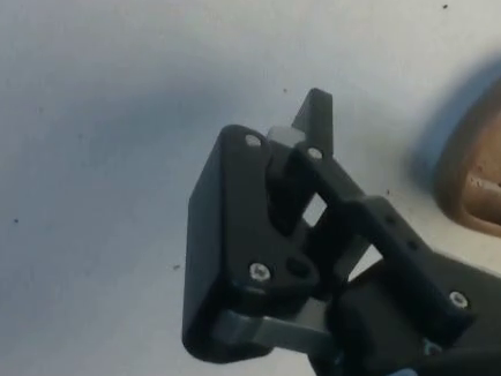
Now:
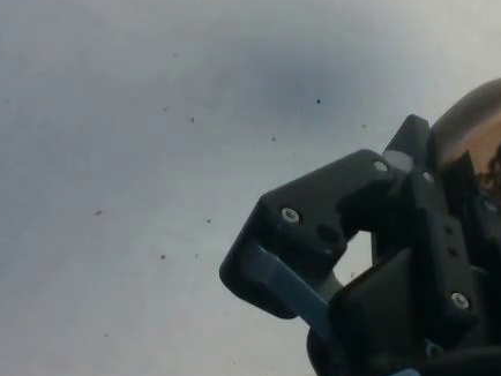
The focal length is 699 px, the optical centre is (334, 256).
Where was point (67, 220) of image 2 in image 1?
[135, 274]
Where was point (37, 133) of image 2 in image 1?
[111, 172]
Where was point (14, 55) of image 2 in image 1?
[93, 80]
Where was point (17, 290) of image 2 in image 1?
[69, 349]
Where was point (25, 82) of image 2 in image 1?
[103, 112]
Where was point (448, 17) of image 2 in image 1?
out of view
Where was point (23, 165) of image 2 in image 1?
[90, 209]
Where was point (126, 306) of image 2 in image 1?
[191, 373]
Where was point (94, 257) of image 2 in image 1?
[161, 317]
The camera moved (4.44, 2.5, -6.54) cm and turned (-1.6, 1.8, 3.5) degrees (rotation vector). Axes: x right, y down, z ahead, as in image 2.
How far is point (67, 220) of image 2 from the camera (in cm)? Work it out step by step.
Match in image 1: (135, 274)
Lens distortion: small
With the camera's turn undone = (135, 274) rotated by (1.6, -1.8, -3.5) degrees = (112, 267)
Shift in y = 267 - 220 = 47 px
Pixels from centre = 267 - 256 = 11 px
Depth = (focal length * move down - pixels from centre * move ahead) / shift = (699 * 2.5 - 11 * (-6.54)) / 47 = (1747.5 - (-71.94)) / 47 = 1819.44 / 47 = 38.7 cm
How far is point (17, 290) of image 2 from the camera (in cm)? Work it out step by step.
Match in image 1: (69, 349)
Lens distortion: small
With the camera's turn undone = (69, 349) rotated by (1.6, -1.8, -3.5) degrees = (50, 347)
Shift in y = 347 - 290 = 57 px
Pixels from centre = 347 - 256 = 91 px
Depth = (focal length * move down - pixels from centre * move ahead) / shift = (699 * 2.5 - 91 * (-6.54)) / 57 = (1747.5 - (-595.14)) / 57 = 2342.64 / 57 = 41.1 cm
